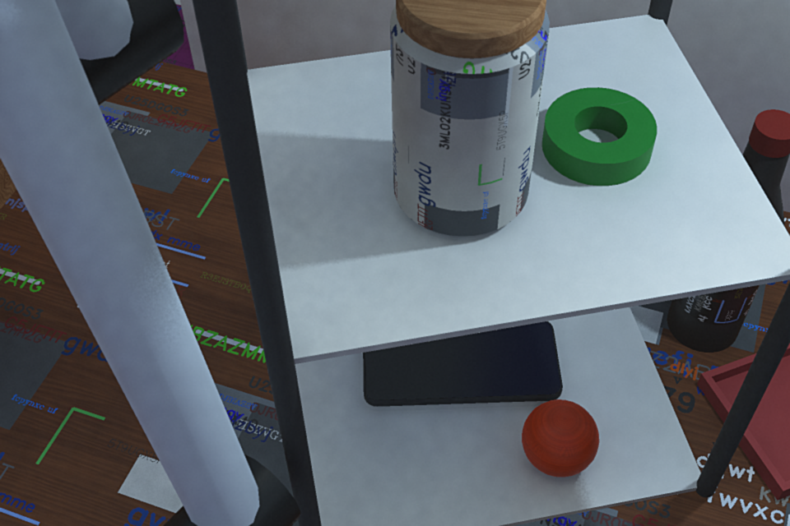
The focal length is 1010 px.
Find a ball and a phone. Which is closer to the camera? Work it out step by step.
Ball: at (560, 438), depth ≈ 73.2 cm
Phone: at (467, 369), depth ≈ 82.5 cm
Depths: 73.2 < 82.5
Closer to the camera: ball
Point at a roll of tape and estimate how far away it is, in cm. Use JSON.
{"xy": [595, 155], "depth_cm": 59.7}
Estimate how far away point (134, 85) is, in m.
1.073
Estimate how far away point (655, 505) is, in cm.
76.1
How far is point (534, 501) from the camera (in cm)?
75.9
